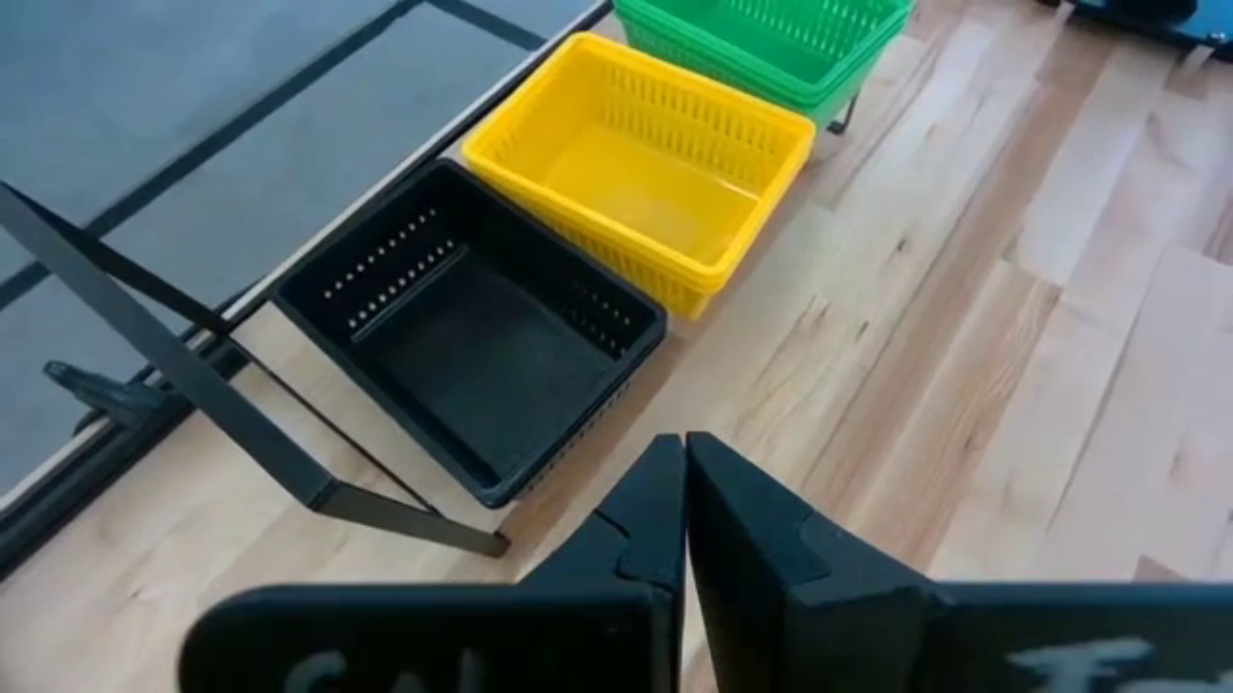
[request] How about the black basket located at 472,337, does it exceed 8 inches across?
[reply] No
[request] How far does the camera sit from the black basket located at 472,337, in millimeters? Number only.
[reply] 348
